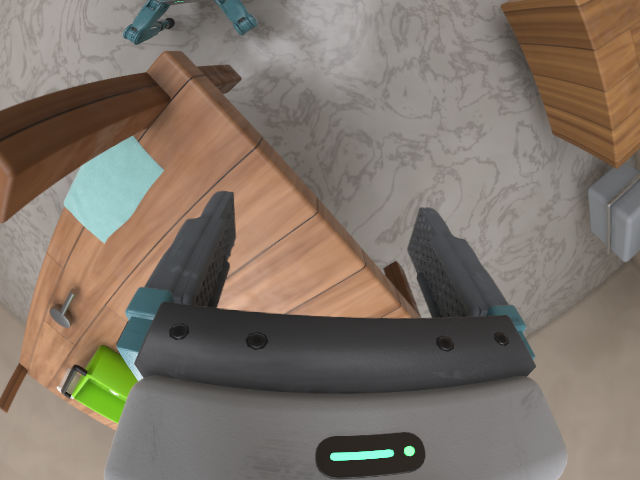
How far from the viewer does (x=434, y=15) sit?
855 millimetres

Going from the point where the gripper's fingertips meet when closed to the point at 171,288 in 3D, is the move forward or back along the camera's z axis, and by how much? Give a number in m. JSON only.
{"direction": "back", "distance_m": 0.072}

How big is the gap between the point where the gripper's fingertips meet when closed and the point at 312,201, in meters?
0.292

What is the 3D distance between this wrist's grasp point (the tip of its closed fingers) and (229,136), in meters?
0.275

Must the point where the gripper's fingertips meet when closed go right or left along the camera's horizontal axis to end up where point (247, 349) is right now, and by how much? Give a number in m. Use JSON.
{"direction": "left", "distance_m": 0.018}

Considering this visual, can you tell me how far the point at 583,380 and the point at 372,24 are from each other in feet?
8.641

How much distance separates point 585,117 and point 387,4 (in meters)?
0.812

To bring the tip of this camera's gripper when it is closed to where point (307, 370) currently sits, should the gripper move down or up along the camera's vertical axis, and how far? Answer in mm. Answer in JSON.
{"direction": "down", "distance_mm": 35}

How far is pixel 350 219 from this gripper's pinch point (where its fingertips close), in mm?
1218

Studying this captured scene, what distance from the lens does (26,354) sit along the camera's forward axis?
74.3cm

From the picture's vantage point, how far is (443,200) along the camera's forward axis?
1313 millimetres

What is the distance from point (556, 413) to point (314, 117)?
2518 millimetres

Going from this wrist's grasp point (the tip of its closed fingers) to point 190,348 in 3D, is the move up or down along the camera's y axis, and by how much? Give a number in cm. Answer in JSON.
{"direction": "down", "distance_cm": 3.2}

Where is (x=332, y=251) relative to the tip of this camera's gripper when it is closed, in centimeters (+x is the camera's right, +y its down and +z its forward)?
(1.7, 2.8, 31.7)

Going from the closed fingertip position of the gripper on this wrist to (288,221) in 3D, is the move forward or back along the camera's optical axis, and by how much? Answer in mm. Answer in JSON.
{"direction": "forward", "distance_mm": 285}

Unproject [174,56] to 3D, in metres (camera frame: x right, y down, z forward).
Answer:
(-0.190, -0.240, 0.303)

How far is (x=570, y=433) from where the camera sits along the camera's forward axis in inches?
48.86

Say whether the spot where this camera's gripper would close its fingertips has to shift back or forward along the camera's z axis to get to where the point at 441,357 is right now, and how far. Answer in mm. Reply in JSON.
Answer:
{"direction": "back", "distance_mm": 94}

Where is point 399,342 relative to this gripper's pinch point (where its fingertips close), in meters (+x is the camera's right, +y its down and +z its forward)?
(0.015, 0.033, -0.090)

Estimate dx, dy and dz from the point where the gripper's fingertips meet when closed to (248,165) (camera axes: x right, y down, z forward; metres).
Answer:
(-0.101, -0.092, 0.234)
